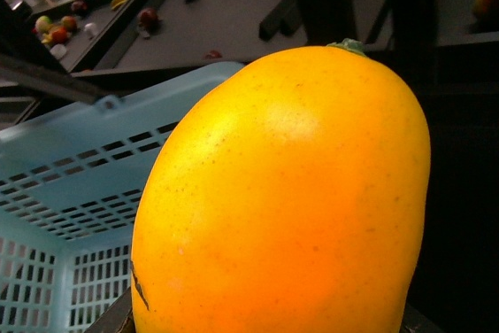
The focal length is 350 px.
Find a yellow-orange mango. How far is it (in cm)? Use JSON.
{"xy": [278, 228], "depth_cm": 6.1}
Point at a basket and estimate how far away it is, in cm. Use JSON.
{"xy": [36, 267], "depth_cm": 43.2}
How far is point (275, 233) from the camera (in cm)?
6.1
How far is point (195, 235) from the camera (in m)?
0.06
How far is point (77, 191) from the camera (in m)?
0.37
